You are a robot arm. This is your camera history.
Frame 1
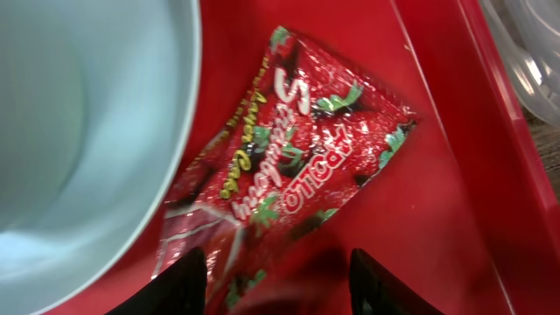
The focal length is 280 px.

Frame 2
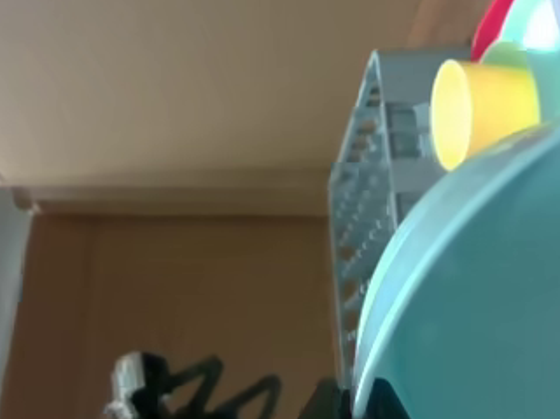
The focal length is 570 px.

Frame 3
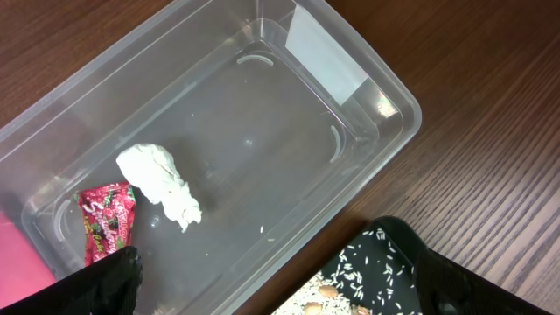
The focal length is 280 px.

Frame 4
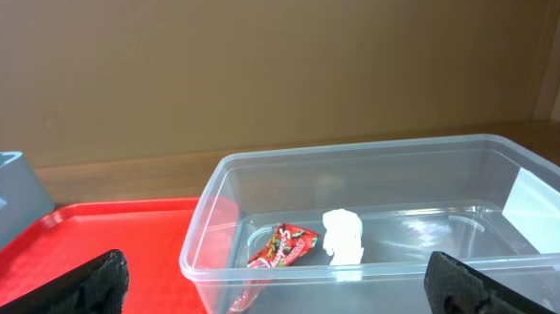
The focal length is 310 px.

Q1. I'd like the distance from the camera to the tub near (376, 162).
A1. In this image, the depth of the tub near (376, 162) is roughly 0.367 meters.

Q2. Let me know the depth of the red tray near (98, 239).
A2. The red tray near (98, 239) sits 0.409 meters from the camera.

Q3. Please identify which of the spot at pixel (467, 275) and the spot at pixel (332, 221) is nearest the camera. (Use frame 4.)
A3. Comparing the spot at pixel (467, 275) with the spot at pixel (332, 221), the nearer to the camera is the spot at pixel (467, 275).

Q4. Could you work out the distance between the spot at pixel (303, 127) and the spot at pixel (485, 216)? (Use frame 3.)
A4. The 3D distance between the spot at pixel (303, 127) and the spot at pixel (485, 216) comes to 0.213 meters.

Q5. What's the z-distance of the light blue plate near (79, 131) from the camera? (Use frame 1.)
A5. The light blue plate near (79, 131) appears at a camera distance of 0.108 meters.

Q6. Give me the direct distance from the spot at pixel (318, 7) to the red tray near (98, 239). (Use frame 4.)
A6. The Euclidean distance from the spot at pixel (318, 7) to the red tray near (98, 239) measures 0.494 meters.

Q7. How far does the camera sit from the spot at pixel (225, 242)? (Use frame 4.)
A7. The z-distance from the camera to the spot at pixel (225, 242) is 0.319 meters.

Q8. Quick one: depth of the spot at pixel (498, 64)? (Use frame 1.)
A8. Measured from the camera, the spot at pixel (498, 64) is 0.080 meters away.

